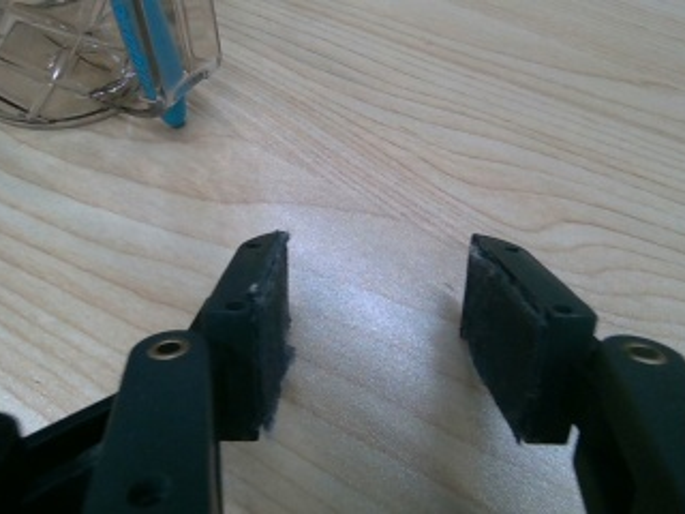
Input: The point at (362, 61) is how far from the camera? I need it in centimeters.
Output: 15.6
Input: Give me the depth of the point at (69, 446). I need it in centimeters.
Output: 6.0
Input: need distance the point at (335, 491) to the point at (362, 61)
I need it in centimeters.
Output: 13.0
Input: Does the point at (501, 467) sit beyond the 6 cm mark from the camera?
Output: yes
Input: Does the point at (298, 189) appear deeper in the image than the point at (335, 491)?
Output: yes
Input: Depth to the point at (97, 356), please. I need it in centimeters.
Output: 10.4
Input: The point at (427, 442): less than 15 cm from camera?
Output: yes
